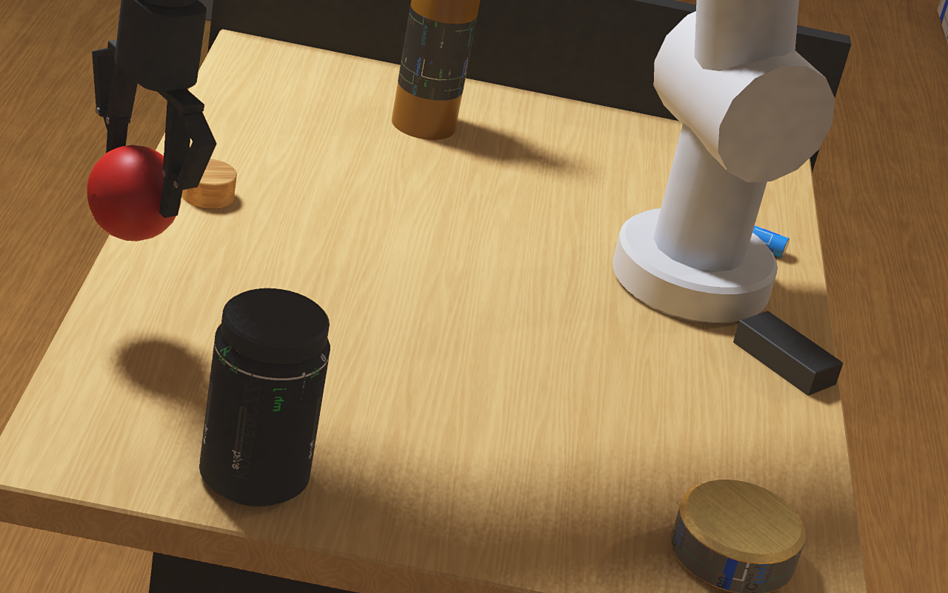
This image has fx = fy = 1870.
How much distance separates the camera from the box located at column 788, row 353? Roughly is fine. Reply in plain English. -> Around 1.4 m.
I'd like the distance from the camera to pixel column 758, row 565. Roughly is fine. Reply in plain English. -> Close to 1.2 m.
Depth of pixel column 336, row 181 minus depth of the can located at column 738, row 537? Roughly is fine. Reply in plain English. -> 0.4 m.
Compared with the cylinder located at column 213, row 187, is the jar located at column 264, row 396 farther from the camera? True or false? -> False.
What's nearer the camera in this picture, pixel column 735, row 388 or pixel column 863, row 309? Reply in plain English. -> Going with pixel column 735, row 388.
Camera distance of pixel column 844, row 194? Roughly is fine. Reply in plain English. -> Somewhere near 3.5 m.
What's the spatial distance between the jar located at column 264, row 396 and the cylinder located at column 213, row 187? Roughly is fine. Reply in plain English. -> Roughly 0.4 m in a straight line.
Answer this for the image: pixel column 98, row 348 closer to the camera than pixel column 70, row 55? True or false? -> True.
